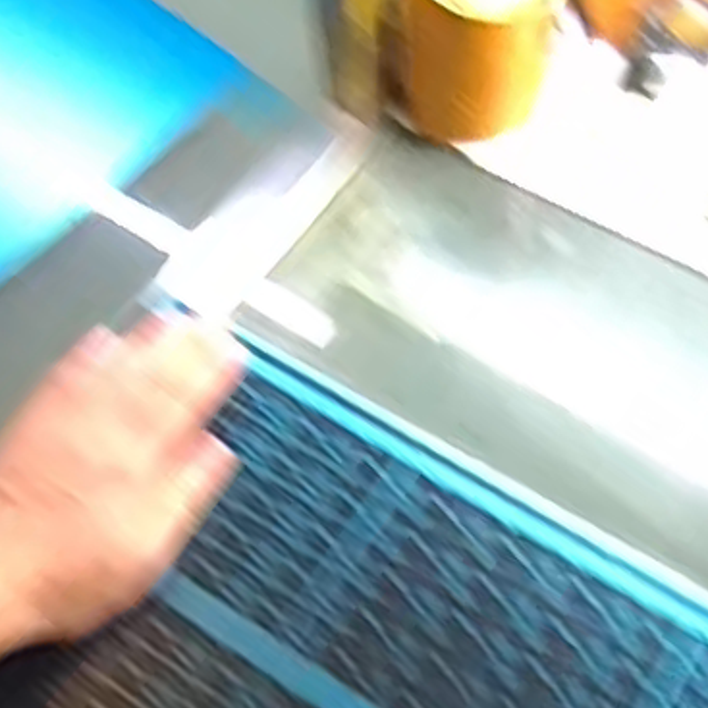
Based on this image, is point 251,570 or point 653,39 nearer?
point 251,570

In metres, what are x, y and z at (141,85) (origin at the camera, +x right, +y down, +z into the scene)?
(-0.220, -0.280, 1.147)

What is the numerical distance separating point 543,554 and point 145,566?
16.6 centimetres

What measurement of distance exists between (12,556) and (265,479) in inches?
4.30

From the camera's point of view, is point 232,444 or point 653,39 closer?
point 232,444

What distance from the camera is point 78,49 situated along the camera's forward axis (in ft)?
3.568

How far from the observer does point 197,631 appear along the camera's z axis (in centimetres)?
45.5

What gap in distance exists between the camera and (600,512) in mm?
482

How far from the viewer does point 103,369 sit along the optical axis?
0.496 m

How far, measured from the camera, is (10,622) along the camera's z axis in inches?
16.66

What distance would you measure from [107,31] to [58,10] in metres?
0.057

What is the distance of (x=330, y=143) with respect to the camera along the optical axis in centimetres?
57.0

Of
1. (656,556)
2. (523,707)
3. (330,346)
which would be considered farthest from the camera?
(330,346)

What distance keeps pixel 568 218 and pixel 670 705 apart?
25.5 cm

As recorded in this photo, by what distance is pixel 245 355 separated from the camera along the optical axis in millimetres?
513

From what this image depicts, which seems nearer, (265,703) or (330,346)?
(265,703)

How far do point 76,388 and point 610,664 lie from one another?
257 millimetres

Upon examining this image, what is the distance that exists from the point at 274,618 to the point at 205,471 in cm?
7.0

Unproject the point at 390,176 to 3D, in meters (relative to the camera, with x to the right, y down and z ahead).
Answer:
(0.020, -0.095, 0.574)

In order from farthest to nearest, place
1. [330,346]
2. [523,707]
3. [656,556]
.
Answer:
1. [330,346]
2. [656,556]
3. [523,707]

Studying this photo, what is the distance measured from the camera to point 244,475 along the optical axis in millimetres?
486

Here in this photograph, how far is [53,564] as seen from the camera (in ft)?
1.433

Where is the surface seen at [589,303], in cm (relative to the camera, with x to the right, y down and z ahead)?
(12.2, -2.6, 55.2)
